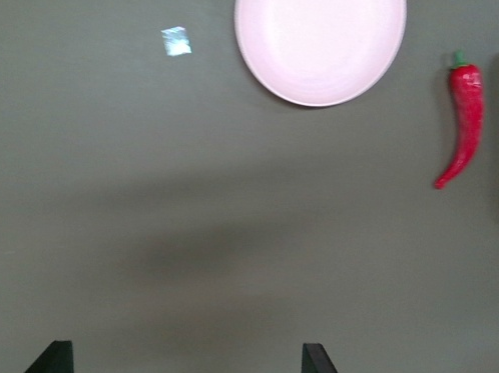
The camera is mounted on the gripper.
To center on the small pale scrap, the arm must translate left.
According to the wrist camera, the small pale scrap sits relative to the claw's center line at 23 centimeters up.
The approach depth from the fingertips to the small pale scrap is about 32 centimeters.
